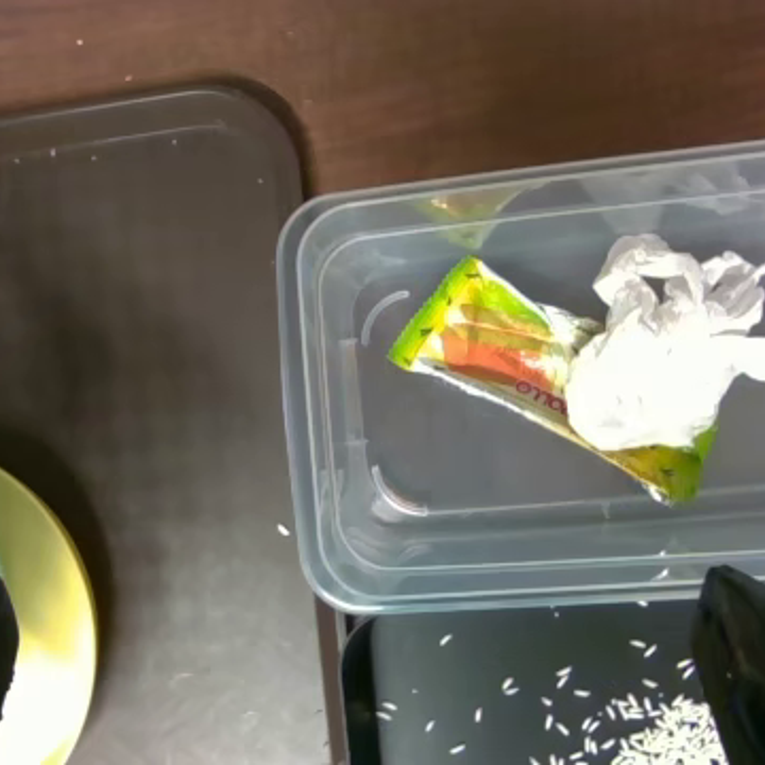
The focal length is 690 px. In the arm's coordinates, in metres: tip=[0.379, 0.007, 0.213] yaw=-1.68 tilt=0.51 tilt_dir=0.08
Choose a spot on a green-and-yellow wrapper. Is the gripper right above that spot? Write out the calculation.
Green-and-yellow wrapper: pixel (485, 338)
Spot straight below the gripper: (393, 493)
Error right in the picture ≈ 0.038 m
Error up in the picture ≈ 0.066 m
Picture right, in the arm's axes = (cos(yaw), sin(yaw)) = (cos(-1.68), sin(-1.68)) = (-0.109, -0.994)
Picture up, in the arm's axes = (-sin(yaw), cos(yaw)) = (0.994, -0.109)
Move = error right · picture right + error up · picture up = 0.038 · (-0.109, -0.994) + 0.066 · (0.994, -0.109) = (0.061, -0.045) m
Target = tip + move = (0.379, 0.007) + (0.061, -0.045) = (0.440, -0.038) m
Length of the move = √(0.061² + (-0.045)²) = 0.076 m
Lined up (within 0.02 m)? 0.076 ≥ 0.02, so no
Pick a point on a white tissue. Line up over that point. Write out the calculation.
White tissue: pixel (666, 349)
Spot straight below the gripper: (393, 493)
Error right in the picture ≈ 0.103 m
Error up in the picture ≈ 0.059 m
Picture right, in the arm's axes = (cos(yaw), sin(yaw)) = (cos(-1.68), sin(-1.68)) = (-0.109, -0.994)
Picture up, in the arm's axes = (-sin(yaw), cos(yaw)) = (0.994, -0.109)
Move = error right · picture right + error up · picture up = 0.103 · (-0.109, -0.994) + 0.059 · (0.994, -0.109) = (0.047, -0.109) m
Target = tip + move = (0.379, 0.007) + (0.047, -0.109) = (0.426, -0.102) m
Length of the move = √(0.047² + (-0.109)²) = 0.119 m
Lined up to begin with (within 0.02 m)? 0.119 ≥ 0.02, so no
